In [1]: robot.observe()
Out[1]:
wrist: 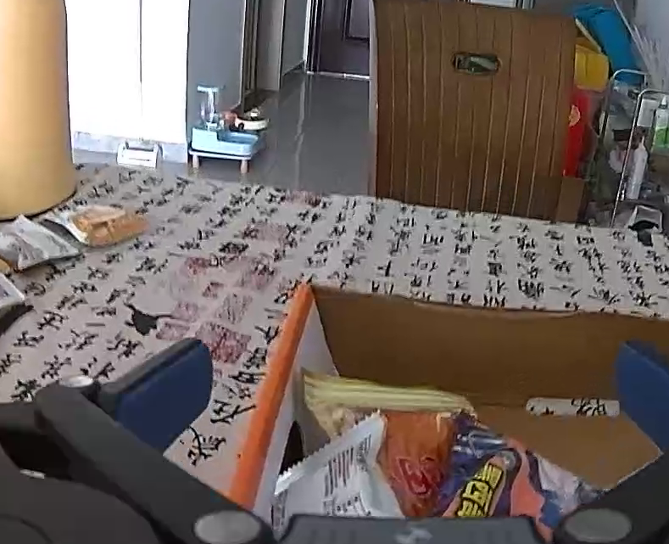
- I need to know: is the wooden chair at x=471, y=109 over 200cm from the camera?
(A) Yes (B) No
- (B)
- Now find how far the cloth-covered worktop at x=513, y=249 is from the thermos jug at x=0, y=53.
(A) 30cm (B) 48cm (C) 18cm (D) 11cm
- (B)
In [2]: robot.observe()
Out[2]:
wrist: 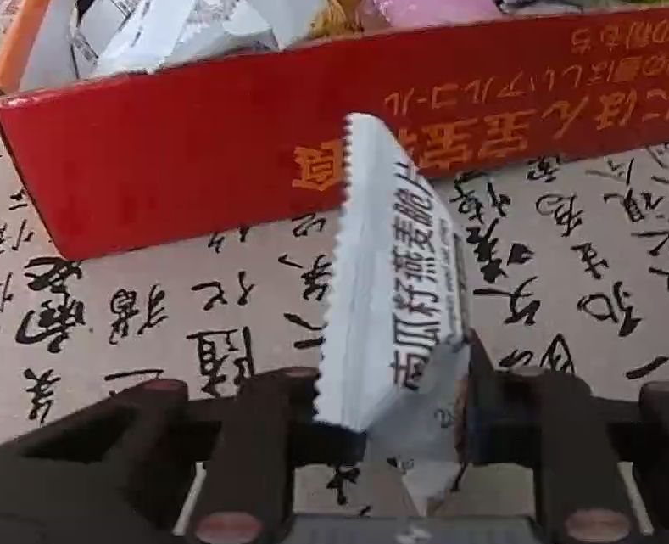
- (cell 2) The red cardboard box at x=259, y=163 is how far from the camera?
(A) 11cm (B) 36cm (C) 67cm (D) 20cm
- (D)
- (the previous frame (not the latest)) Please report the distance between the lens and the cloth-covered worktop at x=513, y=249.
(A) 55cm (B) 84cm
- (A)
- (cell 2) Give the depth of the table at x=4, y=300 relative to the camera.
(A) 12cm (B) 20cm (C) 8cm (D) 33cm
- (B)
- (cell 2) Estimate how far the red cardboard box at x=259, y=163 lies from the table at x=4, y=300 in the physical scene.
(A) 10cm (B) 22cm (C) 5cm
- (A)
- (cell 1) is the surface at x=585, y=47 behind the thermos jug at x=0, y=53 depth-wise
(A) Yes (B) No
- (A)
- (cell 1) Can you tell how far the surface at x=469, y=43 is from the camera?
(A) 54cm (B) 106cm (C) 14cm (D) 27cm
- (B)
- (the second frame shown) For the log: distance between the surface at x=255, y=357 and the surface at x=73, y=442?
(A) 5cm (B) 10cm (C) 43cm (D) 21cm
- (B)
